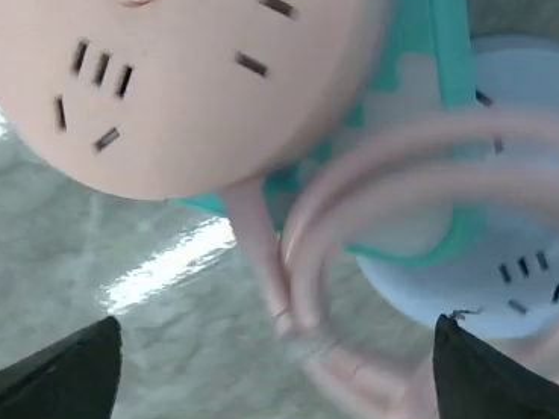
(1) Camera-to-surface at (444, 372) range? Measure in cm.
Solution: ~13.5 centimetres.
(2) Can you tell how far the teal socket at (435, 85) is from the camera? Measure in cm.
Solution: ~14.7 centimetres.
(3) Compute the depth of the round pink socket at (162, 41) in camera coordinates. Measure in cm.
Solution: ~13.8 centimetres.
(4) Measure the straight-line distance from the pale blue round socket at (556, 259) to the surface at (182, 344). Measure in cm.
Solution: ~16.1 centimetres.
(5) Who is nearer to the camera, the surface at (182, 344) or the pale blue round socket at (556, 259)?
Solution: The pale blue round socket at (556, 259).
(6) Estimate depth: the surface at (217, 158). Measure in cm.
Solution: ~14.3 centimetres.
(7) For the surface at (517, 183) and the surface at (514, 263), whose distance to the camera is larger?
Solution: The surface at (514, 263).
